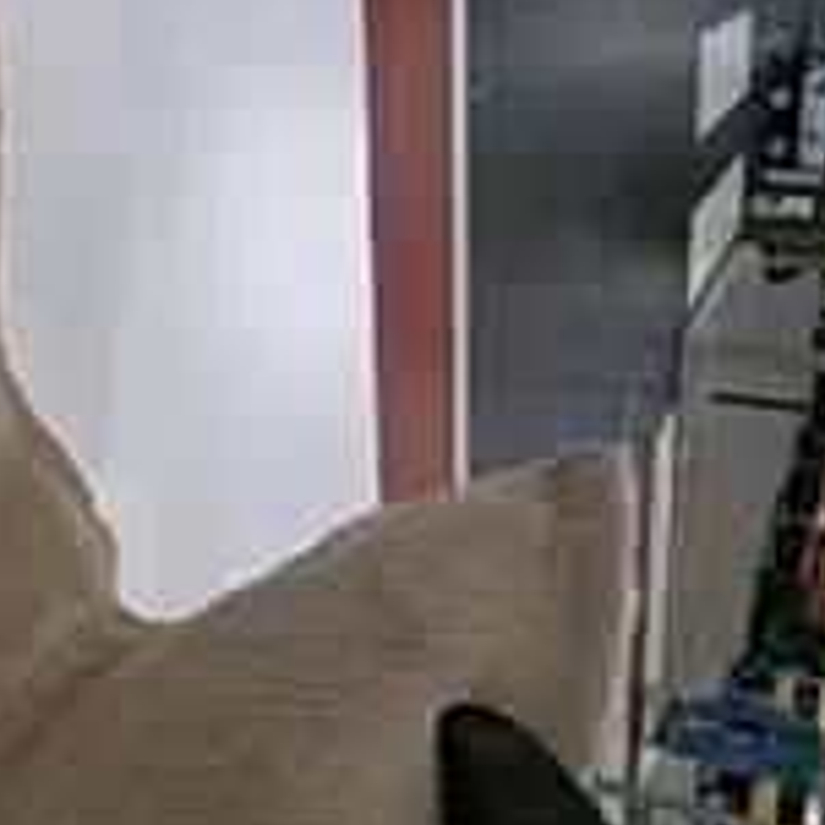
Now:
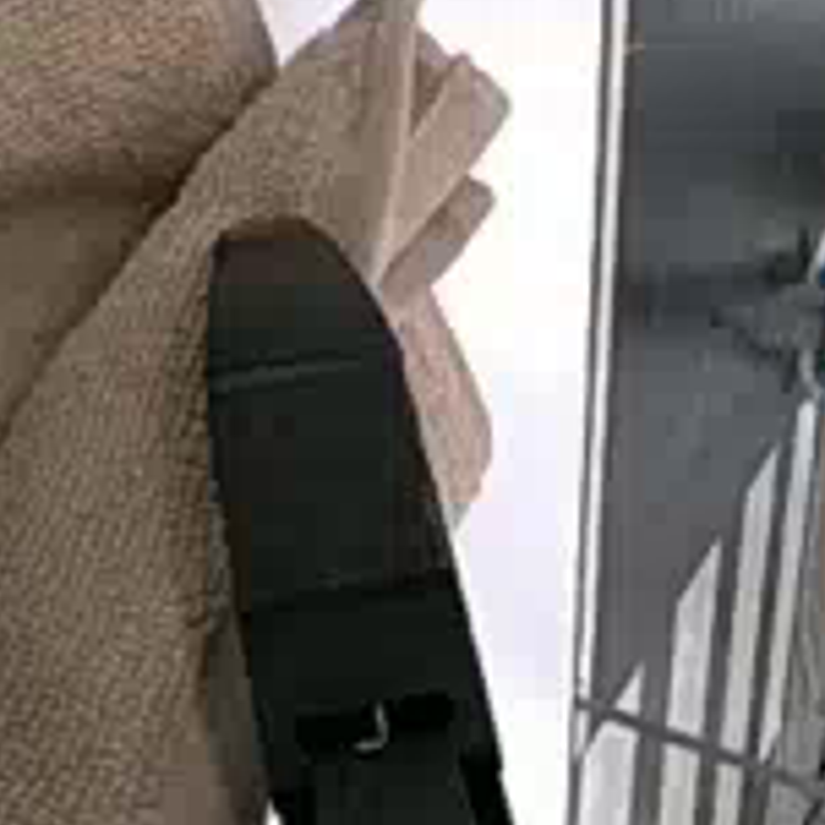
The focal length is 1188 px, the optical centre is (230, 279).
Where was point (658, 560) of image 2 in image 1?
hidden
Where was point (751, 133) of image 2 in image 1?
[593, 177]
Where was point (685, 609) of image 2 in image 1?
hidden
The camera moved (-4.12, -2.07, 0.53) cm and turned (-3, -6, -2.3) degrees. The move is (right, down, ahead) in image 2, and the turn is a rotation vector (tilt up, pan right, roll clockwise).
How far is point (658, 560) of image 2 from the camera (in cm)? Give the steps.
In image 1: hidden, so can't triangulate
Depth by eye ≈ 411.7 cm
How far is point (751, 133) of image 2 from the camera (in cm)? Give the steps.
In image 1: (593, 177)
Lens distortion: small
Corrected for the turn = (593, 177) rotated by (3, 6, 2.3) degrees = (742, 127)
Shift in x = 742 − 751 = -9 px, too small to triangulate
Depth by eye ≈ 427.7 cm
